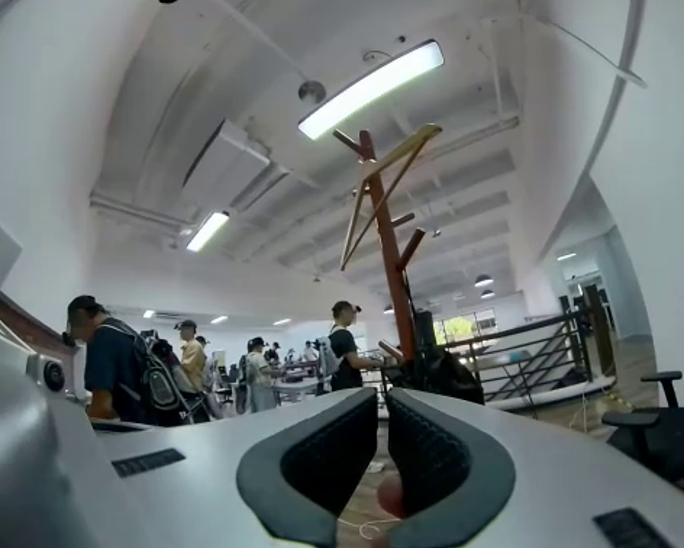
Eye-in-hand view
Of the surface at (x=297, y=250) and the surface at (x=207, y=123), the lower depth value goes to the surface at (x=207, y=123).
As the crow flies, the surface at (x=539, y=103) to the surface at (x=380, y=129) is 1.76 meters.
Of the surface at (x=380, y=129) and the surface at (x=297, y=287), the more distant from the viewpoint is the surface at (x=297, y=287).
